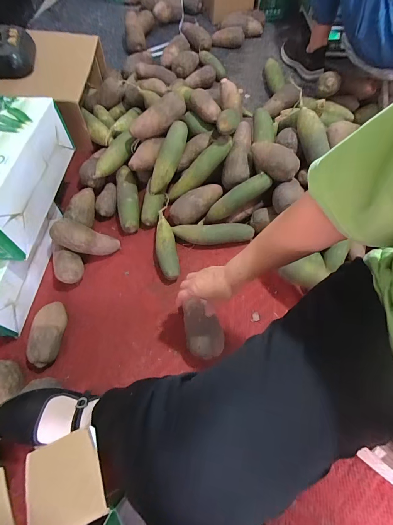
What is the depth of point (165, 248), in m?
0.69
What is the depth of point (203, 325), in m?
0.56
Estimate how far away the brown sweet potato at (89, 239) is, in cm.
69.8
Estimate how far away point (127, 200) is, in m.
0.76
